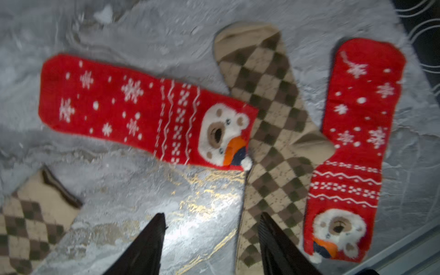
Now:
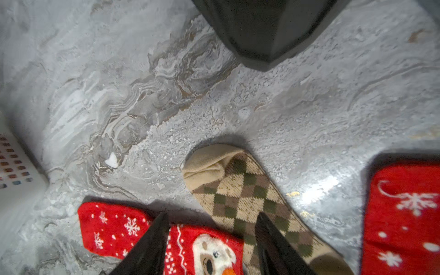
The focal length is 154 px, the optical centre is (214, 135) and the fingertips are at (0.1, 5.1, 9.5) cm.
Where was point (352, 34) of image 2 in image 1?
out of view
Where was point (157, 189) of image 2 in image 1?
[158, 54]
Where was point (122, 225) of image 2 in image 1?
[118, 88]
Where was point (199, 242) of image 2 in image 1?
[214, 110]
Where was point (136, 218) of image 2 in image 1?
[141, 81]
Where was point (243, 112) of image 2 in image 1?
out of view
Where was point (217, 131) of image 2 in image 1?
[235, 3]
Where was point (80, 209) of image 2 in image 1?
[47, 66]
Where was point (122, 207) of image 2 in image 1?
[122, 67]
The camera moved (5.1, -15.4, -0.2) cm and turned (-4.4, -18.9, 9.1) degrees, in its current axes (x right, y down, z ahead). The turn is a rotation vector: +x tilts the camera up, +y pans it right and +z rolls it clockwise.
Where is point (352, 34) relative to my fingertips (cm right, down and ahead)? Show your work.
In image 1: out of view, so can't triangulate
Depth ≈ 11.1 cm
Right of the camera ≈ 10.0 cm
Down from the camera ≈ -6.8 cm
Offset = (right, down, depth) − fingertips = (10.0, -6.8, 11.1) − (0.1, 5.1, 9.5) = (9.9, -11.9, 1.6) cm
Would closing now pinch that exact spot? no
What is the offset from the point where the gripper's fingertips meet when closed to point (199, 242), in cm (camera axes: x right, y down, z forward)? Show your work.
In image 1: (214, 110)
Lens distortion: small
Without the rotation = (214, 110) rotated by (4.4, 18.9, -9.1) degrees = (262, 92)
Disparity in y = 92 − 242 = -150 px
Pixels from centre = 92 − 135 = -43 px
Depth = (focal length × move down − pixels from centre × move ahead) ÷ disparity = (154 × (-15.4) − (-43) × (-0.2)) ÷ (-150) = (-2371.6 − 8.6) ÷ (-150) = -2380.2 ÷ (-150) = 15.9 cm
Right of the camera ≈ -1.5 cm
Down from the camera ≈ 10.3 cm
Offset = (right, down, depth) − fingertips = (-1.5, 10.3, 15.9) − (0.1, 5.1, 9.5) = (-1.6, 5.2, 6.4) cm
Would closing now pinch that exact spot? no
